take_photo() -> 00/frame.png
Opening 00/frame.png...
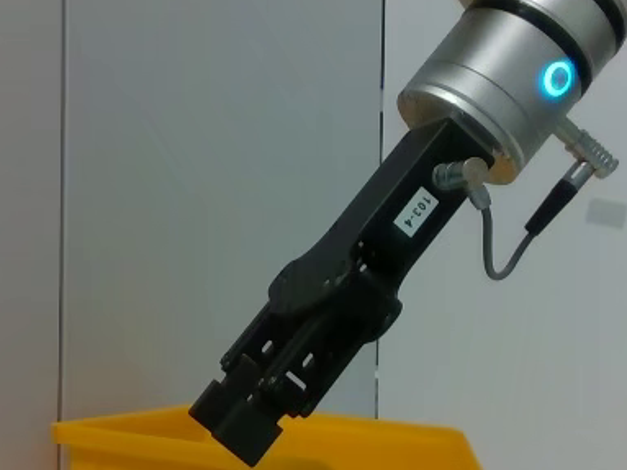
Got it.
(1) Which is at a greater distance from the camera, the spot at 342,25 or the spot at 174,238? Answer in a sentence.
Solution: Measured from the camera, the farther of the spot at 342,25 and the spot at 174,238 is the spot at 342,25.
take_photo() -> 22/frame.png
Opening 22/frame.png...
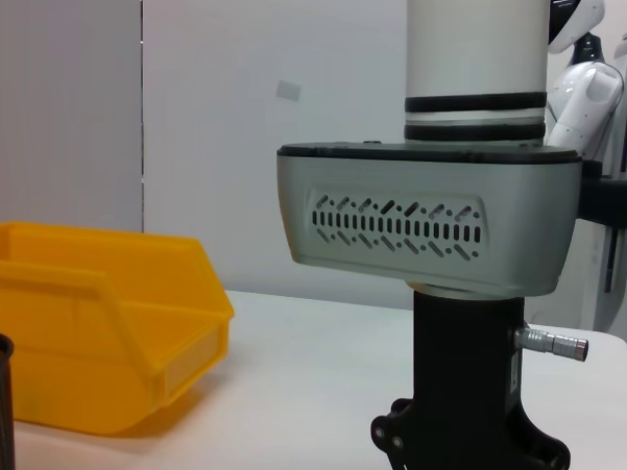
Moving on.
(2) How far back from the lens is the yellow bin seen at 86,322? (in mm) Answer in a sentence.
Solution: The yellow bin seen at 86,322 appears at a camera distance of 414 millimetres.
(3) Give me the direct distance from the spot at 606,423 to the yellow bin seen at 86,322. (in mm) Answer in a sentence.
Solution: The 3D distance between the spot at 606,423 and the yellow bin seen at 86,322 comes to 397 millimetres.
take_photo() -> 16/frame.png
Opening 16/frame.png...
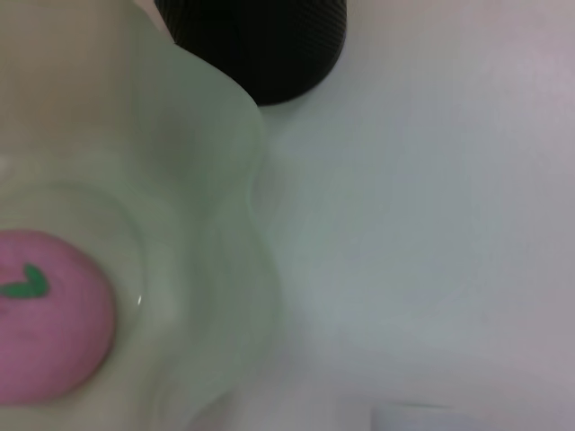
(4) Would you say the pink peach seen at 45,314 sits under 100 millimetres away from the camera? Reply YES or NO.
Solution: NO
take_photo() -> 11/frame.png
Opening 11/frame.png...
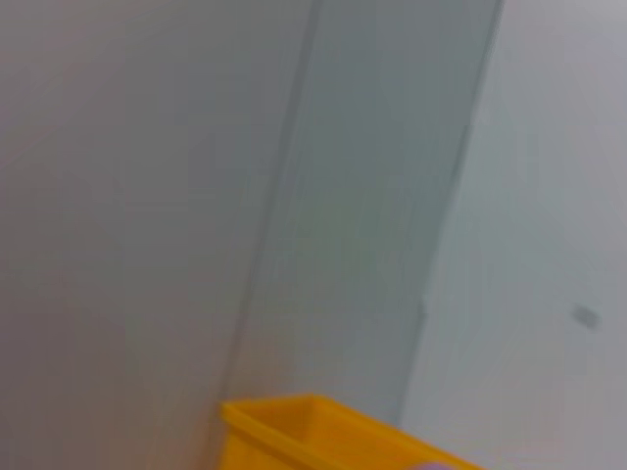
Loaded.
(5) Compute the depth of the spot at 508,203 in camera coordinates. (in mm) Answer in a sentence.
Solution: The spot at 508,203 appears at a camera distance of 788 millimetres.
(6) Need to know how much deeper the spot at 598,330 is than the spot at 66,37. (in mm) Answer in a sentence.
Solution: From the camera, the spot at 598,330 is more distant than the spot at 66,37 by 397 millimetres.
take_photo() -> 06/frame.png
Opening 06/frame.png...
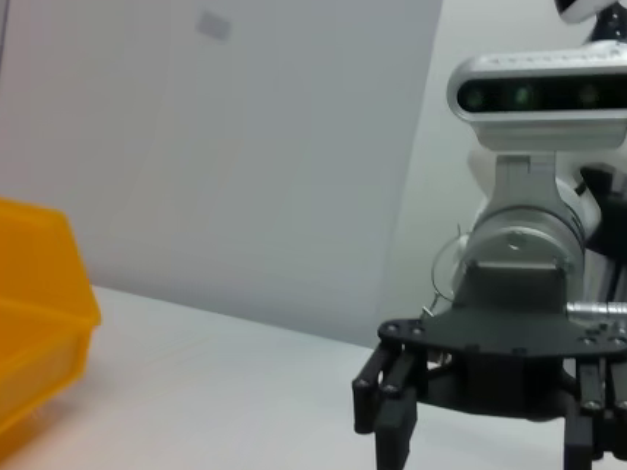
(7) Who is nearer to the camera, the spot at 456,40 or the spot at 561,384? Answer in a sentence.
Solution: Looking at the spot at 456,40 and the spot at 561,384, what sits nearer the lens is the spot at 561,384.
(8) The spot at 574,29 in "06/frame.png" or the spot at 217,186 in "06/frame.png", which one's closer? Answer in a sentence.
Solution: Of the spot at 217,186 in "06/frame.png" and the spot at 574,29 in "06/frame.png", the camera is closer to the spot at 217,186 in "06/frame.png".
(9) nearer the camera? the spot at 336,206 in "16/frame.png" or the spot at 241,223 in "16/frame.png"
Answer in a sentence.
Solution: Between the spot at 336,206 in "16/frame.png" and the spot at 241,223 in "16/frame.png", the one that comes first in depth is the spot at 241,223 in "16/frame.png".
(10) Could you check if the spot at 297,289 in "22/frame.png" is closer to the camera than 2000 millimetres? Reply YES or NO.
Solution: YES
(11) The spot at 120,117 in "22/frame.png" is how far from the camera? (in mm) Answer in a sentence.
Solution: The distance between the lens and the spot at 120,117 in "22/frame.png" is 789 millimetres.
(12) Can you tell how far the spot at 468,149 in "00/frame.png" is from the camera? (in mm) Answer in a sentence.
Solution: The distance between the lens and the spot at 468,149 in "00/frame.png" is 410 millimetres.
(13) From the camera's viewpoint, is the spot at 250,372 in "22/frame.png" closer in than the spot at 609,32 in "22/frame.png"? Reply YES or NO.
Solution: YES
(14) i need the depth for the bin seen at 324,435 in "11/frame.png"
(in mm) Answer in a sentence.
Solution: Seen from the camera, the bin seen at 324,435 in "11/frame.png" lies at a depth of 549 millimetres.
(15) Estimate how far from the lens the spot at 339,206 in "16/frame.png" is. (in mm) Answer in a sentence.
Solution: The camera sees the spot at 339,206 in "16/frame.png" at a depth of 233 millimetres.
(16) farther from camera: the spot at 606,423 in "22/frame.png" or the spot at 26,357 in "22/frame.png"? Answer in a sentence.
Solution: Of the spot at 606,423 in "22/frame.png" and the spot at 26,357 in "22/frame.png", the one sitting further away is the spot at 606,423 in "22/frame.png".
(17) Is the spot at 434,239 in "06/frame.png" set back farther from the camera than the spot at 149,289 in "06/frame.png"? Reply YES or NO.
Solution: YES
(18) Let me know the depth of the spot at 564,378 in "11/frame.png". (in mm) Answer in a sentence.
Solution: Along the camera's viewing axis, the spot at 564,378 in "11/frame.png" is 738 millimetres out.
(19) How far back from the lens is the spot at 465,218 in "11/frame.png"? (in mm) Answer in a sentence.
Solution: The spot at 465,218 in "11/frame.png" appears at a camera distance of 813 millimetres.
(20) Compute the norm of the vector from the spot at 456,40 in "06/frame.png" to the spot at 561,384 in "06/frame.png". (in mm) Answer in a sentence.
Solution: Taking depth into account, the spot at 456,40 in "06/frame.png" and the spot at 561,384 in "06/frame.png" are 2107 millimetres apart.
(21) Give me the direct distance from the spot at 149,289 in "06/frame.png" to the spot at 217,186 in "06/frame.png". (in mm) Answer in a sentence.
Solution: The direct distance between the spot at 149,289 in "06/frame.png" and the spot at 217,186 in "06/frame.png" works out to 122 millimetres.
